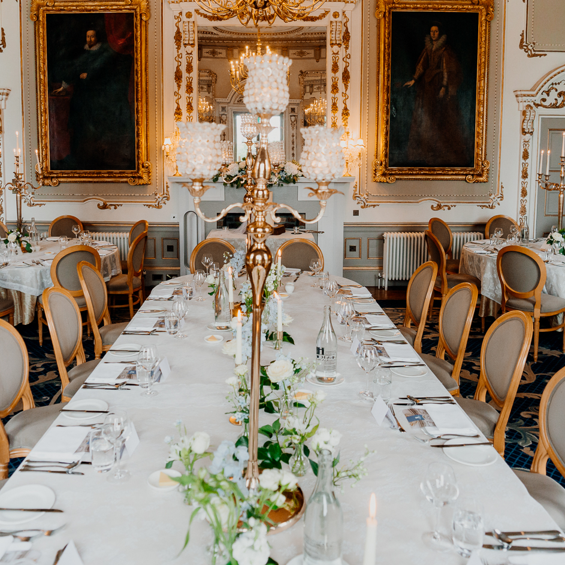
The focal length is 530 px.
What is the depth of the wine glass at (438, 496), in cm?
137.5
